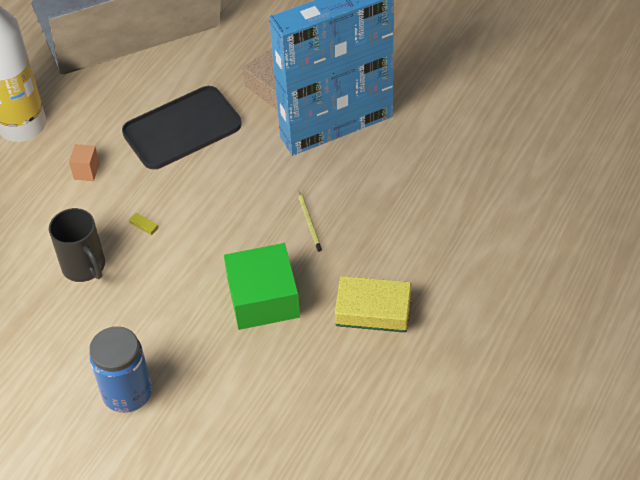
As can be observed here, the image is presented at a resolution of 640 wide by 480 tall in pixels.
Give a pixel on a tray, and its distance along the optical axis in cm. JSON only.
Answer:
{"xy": [181, 127], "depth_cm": 236.6}

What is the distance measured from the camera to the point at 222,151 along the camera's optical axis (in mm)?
2331

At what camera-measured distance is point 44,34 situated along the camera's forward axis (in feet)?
8.253

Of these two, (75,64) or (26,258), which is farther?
(75,64)

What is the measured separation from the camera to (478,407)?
6.547ft

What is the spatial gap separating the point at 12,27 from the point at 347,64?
1.834ft

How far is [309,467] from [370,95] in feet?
2.262

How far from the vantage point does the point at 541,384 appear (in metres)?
2.016

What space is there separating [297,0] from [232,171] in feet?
1.465

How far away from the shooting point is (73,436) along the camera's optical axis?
6.531 feet

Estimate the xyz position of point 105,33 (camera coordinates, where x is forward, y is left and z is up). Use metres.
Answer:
(2.387, 0.387, 0.373)

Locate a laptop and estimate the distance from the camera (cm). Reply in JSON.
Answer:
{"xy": [117, 27], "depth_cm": 238.5}

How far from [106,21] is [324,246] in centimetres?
57.8

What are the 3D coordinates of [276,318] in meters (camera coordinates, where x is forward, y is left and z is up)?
(2.094, 0.069, -0.124)

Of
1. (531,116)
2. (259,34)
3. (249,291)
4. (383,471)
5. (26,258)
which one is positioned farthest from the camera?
(259,34)

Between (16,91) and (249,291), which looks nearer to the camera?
(249,291)

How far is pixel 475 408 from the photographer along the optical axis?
6.544ft

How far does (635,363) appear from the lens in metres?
2.033

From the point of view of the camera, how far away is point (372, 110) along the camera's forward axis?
232.7 cm
